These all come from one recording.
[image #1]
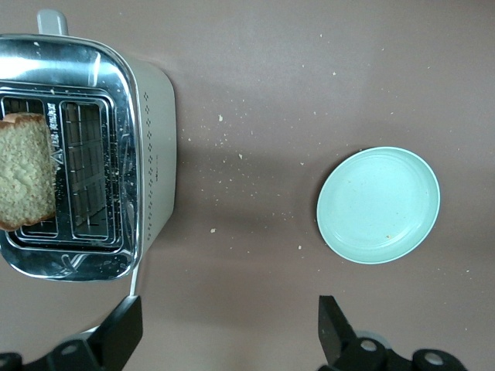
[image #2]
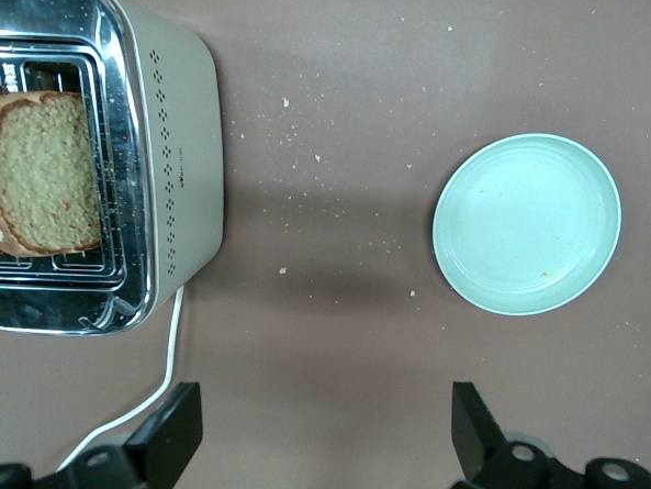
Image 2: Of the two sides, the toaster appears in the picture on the left.
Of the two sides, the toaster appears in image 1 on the left.
